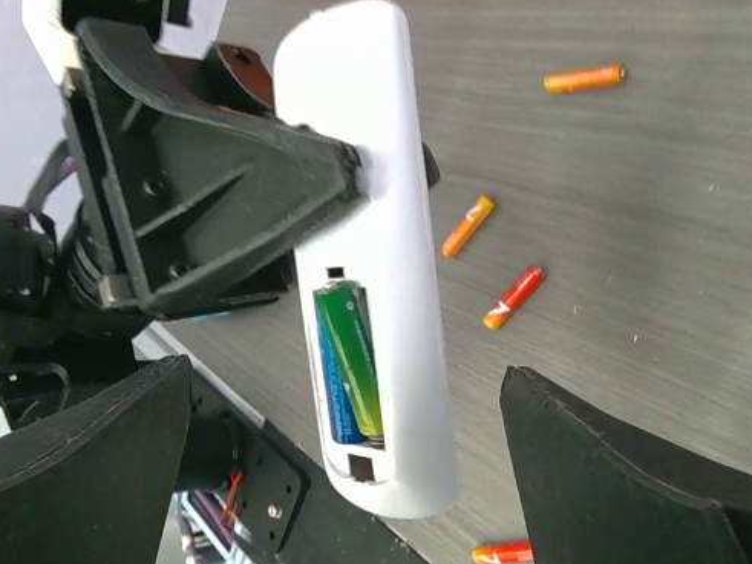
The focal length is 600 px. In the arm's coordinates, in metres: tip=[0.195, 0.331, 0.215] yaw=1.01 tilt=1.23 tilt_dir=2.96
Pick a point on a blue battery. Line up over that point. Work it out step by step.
Blue battery: at (345, 429)
Where the gripper would land: (382, 378)
Error right in the image ~ -0.016 m
Error up in the image ~ -0.014 m
Image right, in the arm's axes = (cos(yaw), sin(yaw)) = (cos(1.01), sin(1.01)) = (0.532, 0.847)
Image up, in the arm's axes = (-sin(yaw), cos(yaw)) = (-0.847, 0.532)
Move = error right * image right + error up * image up = -0.016 * (0.532, 0.847) + (-0.014) * (-0.847, 0.532) = (0.003, -0.021) m
Target = tip + move = (0.195, 0.331) + (0.003, -0.021) = (0.198, 0.310) m
Length of the move = sqrt(0.003**2 + (-0.021)**2) = 0.021 m
Lined up to begin with (within 0.02 m)? 0.021 >= 0.02, so no
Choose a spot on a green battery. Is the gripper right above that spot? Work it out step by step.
Green battery: at (339, 302)
Where the gripper would land: (382, 378)
Error right in the image ~ -0.005 m
Error up in the image ~ 0.019 m
Image right, in the arm's axes = (cos(yaw), sin(yaw)) = (cos(1.01), sin(1.01)) = (0.532, 0.847)
Image up, in the arm's axes = (-sin(yaw), cos(yaw)) = (-0.847, 0.532)
Move = error right * image right + error up * image up = -0.005 * (0.532, 0.847) + 0.019 * (-0.847, 0.532) = (-0.019, 0.006) m
Target = tip + move = (0.195, 0.331) + (-0.019, 0.006) = (0.176, 0.337) m
Length of the move = sqrt((-0.019)**2 + 0.006**2) = 0.01992 m
Lined up (within 0.02 m)? 0.01992 < 0.02, so yes
